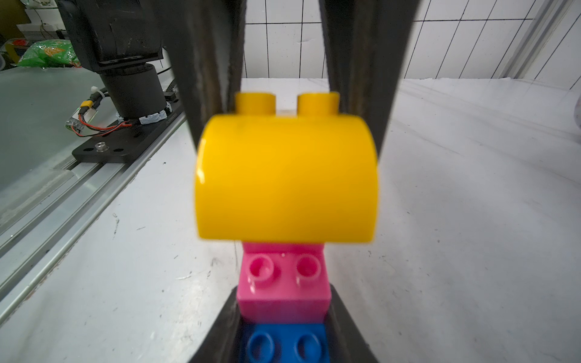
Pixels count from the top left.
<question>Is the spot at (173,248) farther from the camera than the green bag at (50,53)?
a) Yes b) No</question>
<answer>b</answer>
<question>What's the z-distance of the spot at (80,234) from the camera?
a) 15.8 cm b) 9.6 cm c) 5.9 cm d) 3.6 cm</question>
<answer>a</answer>
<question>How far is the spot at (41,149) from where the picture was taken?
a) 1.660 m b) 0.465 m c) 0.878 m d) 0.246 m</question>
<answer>d</answer>
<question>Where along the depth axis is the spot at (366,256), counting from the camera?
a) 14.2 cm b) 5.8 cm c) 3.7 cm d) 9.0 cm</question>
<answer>a</answer>
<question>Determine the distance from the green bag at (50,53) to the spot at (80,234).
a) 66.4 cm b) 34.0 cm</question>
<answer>a</answer>
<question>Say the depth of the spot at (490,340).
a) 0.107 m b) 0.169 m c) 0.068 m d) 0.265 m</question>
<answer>a</answer>
